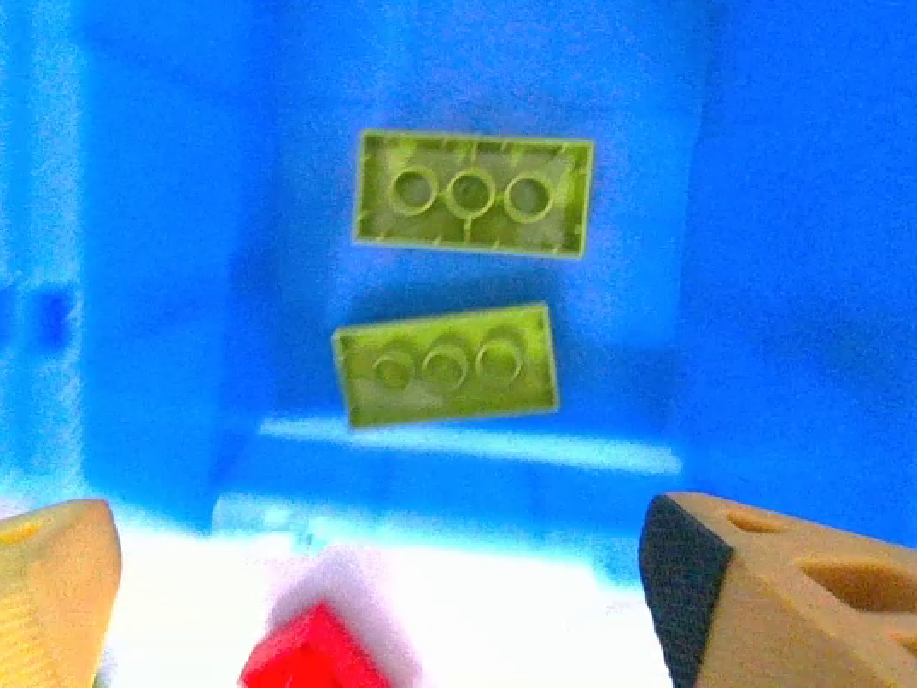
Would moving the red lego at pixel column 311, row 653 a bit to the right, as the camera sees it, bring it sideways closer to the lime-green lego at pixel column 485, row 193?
yes

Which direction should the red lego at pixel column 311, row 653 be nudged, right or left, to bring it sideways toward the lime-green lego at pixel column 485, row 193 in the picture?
right

